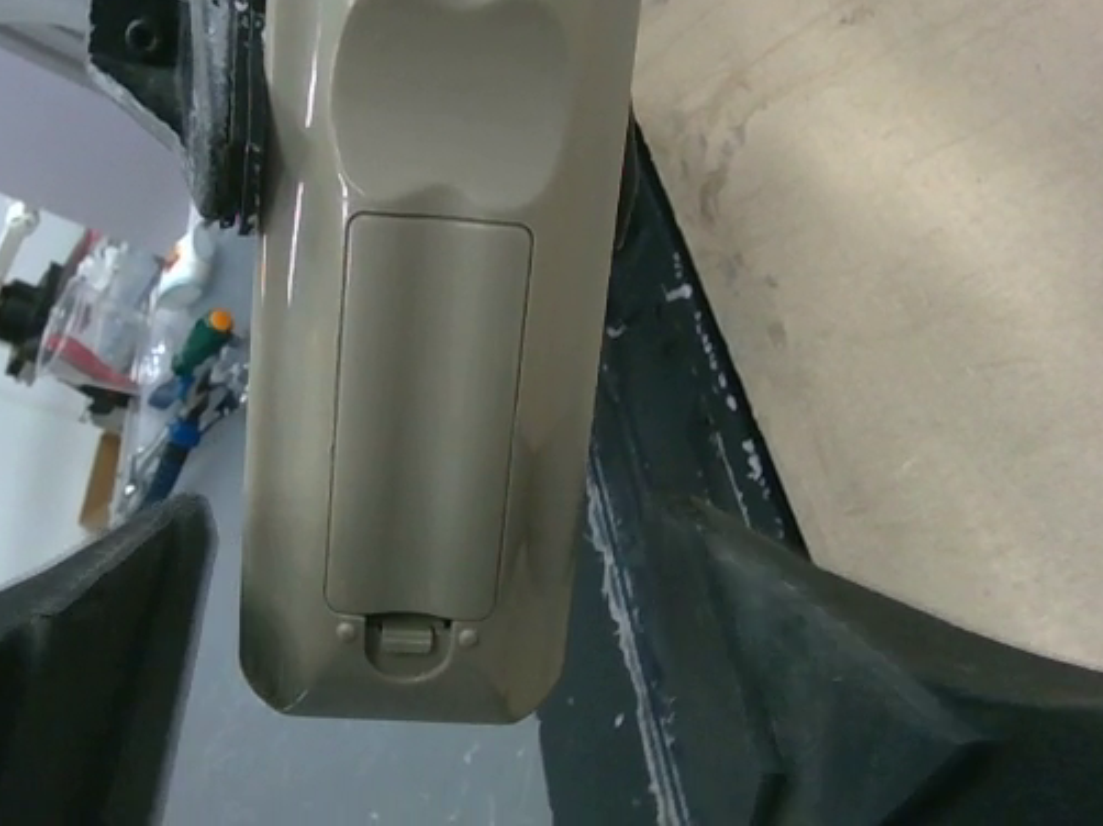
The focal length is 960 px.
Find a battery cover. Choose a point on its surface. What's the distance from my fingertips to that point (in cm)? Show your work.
Where the fingertips would meet: at (429, 481), depth ≈ 14.8 cm
Battery cover: at (427, 414), depth ≈ 12.7 cm
Ahead = object depth − fingertip depth = 12.7 − 14.8 = -2.1 cm
Right of the fingertips ≈ 0.0 cm
Down from the fingertips ≈ -1.3 cm
Straight-line distance = √(ahead² + right² + down²) = √((-2.1)² + 0.0² + (-1.3)²) = 2.5 cm
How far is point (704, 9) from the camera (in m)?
0.401
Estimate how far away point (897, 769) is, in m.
0.062
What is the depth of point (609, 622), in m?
0.315
